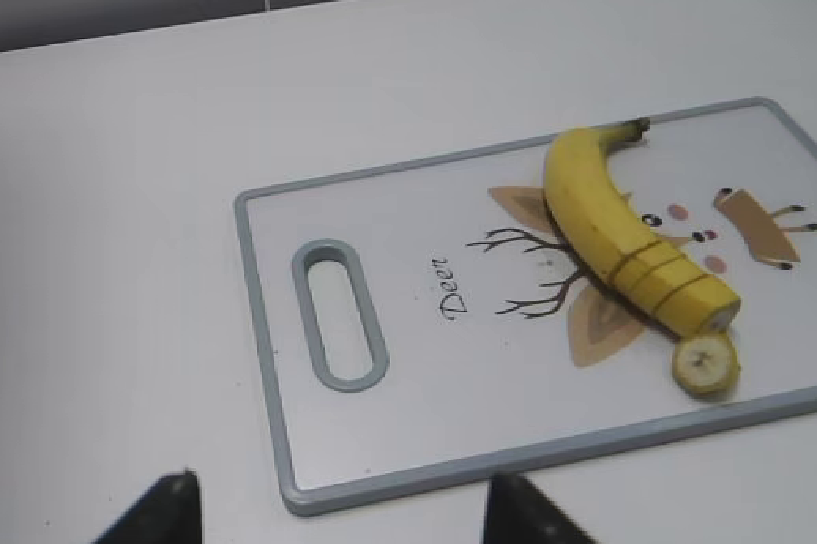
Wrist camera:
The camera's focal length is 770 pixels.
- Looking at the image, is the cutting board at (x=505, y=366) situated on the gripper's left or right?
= right
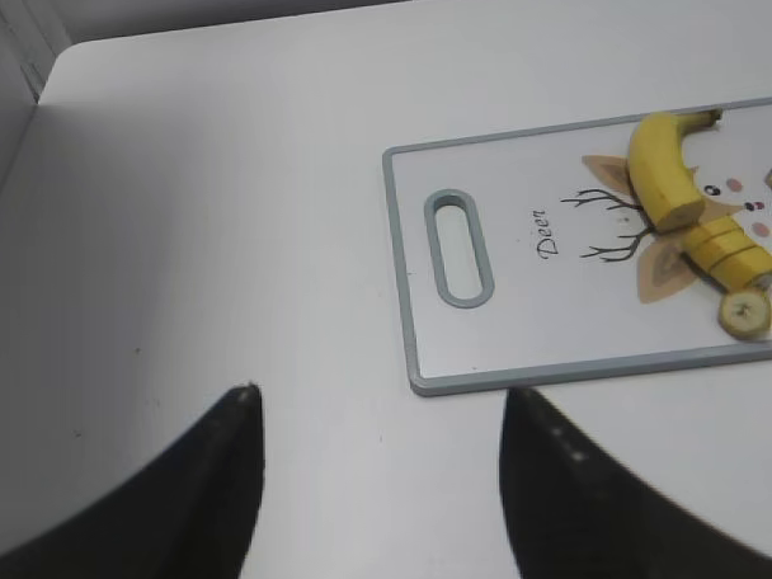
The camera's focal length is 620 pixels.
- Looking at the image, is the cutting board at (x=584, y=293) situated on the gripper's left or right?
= right
